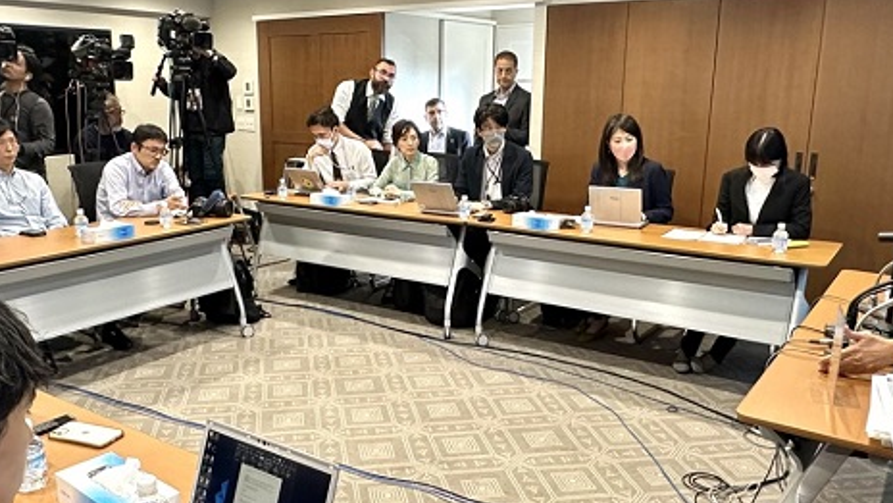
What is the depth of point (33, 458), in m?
1.643
